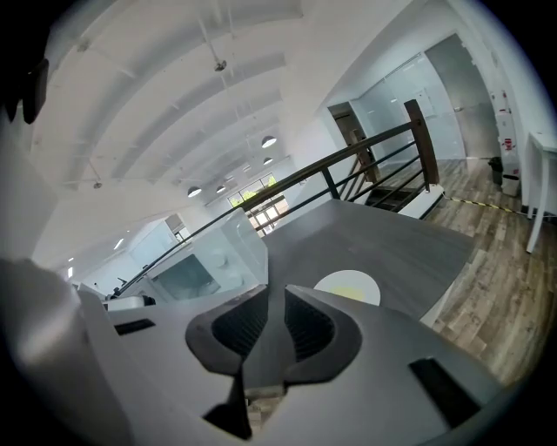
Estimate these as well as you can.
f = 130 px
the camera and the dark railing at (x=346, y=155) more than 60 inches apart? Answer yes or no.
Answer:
no
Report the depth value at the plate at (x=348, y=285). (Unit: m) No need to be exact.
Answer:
about 0.28 meters
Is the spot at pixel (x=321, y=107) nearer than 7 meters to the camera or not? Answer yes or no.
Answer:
yes
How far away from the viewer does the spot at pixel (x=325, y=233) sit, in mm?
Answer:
about 556 millimeters
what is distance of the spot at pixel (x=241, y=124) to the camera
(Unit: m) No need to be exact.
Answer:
about 4.12 meters
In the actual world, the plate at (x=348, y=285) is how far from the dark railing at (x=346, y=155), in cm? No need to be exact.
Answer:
about 106 centimeters
